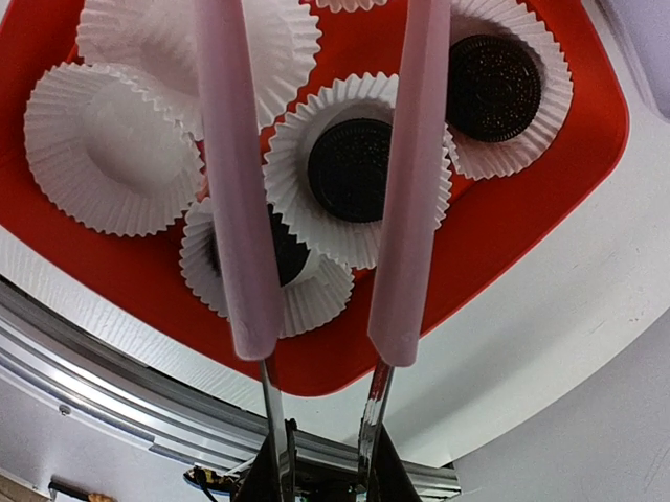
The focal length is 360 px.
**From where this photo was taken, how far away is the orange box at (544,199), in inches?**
~4.8 in.

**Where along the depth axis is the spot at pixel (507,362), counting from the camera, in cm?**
~26.1 cm.

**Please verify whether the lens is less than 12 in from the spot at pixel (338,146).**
Yes.

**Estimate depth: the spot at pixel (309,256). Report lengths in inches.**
~6.7 in.

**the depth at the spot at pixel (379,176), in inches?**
~5.7 in.

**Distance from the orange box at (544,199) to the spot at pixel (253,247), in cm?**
~11.6 cm.

